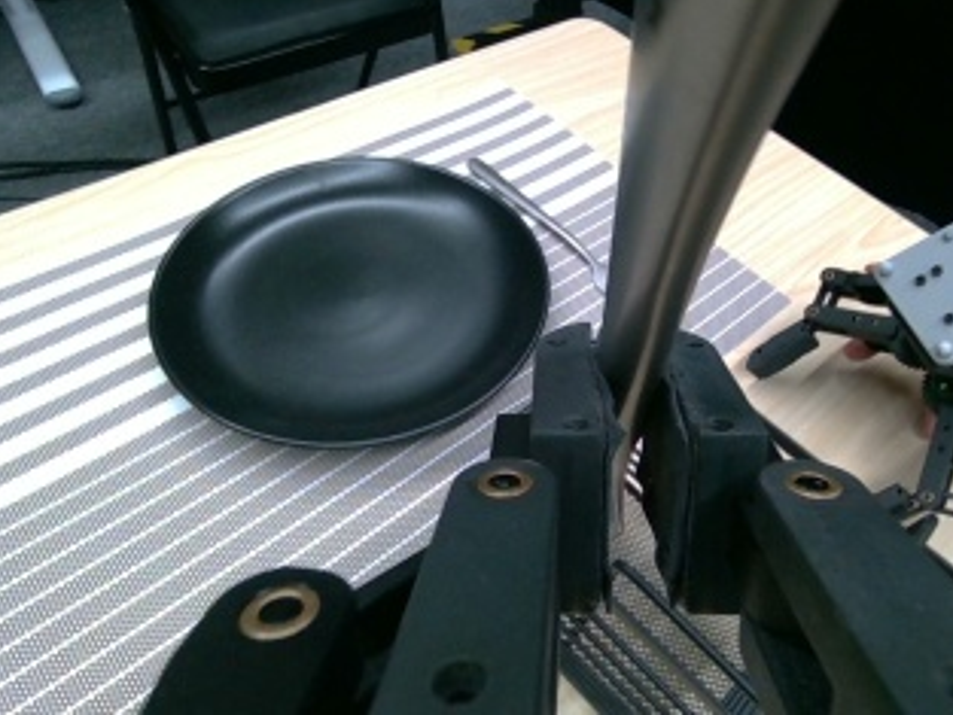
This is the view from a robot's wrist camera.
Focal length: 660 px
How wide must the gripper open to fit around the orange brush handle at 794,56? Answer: not visible
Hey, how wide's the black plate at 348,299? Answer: about 0.207 metres
